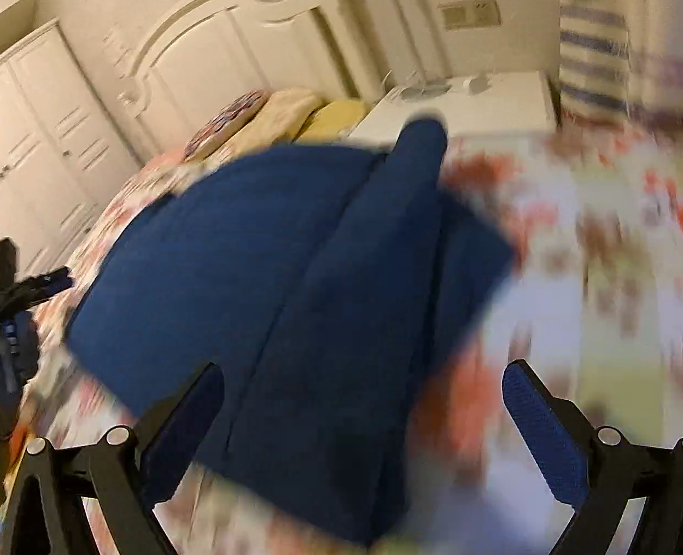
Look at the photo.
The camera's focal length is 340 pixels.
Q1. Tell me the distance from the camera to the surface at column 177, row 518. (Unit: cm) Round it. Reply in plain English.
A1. The surface at column 177, row 518 sits about 18 cm away.

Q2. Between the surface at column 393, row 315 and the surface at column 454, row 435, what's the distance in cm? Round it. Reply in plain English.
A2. Roughly 8 cm in a straight line.

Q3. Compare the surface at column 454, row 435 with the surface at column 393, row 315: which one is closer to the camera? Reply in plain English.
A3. The surface at column 454, row 435 is nearer the lens.

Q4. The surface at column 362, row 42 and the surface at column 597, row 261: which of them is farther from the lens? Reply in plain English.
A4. The surface at column 362, row 42, it's more distant.

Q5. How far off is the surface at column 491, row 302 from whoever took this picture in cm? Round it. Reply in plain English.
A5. The depth is 20 cm.

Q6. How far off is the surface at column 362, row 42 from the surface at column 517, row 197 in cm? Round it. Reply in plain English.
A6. The distance is about 93 cm.

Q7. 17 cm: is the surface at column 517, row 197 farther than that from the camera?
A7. Yes.

